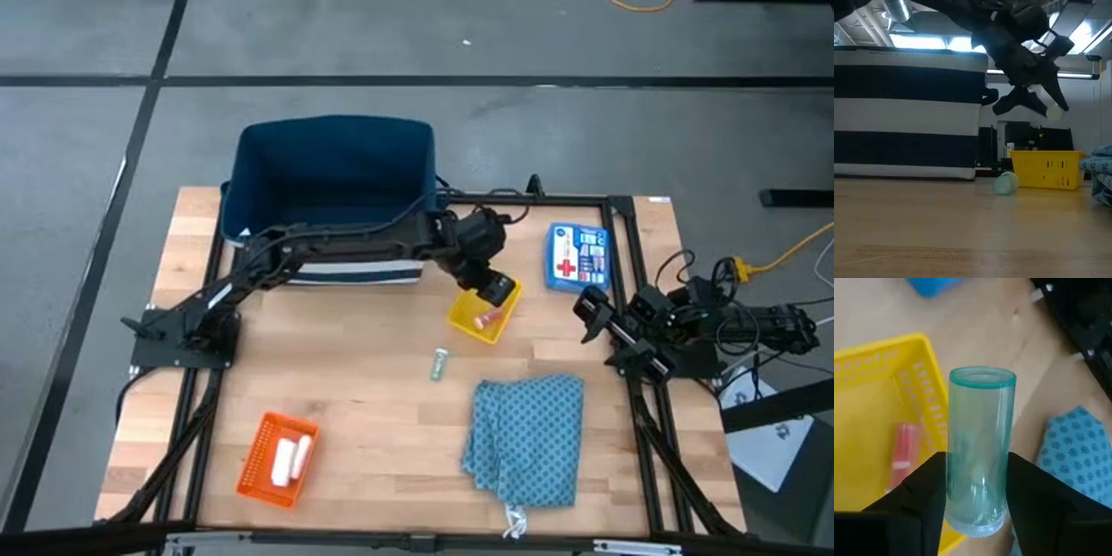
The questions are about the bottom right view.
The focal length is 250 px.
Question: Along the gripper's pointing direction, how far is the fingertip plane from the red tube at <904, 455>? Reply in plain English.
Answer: Depth-wise, along the approach, the red tube at <904, 455> lies in front of the fingers by 3.6 in.

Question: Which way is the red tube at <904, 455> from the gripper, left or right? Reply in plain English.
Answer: With respect to the fingers, the red tube at <904, 455> is located on the left.

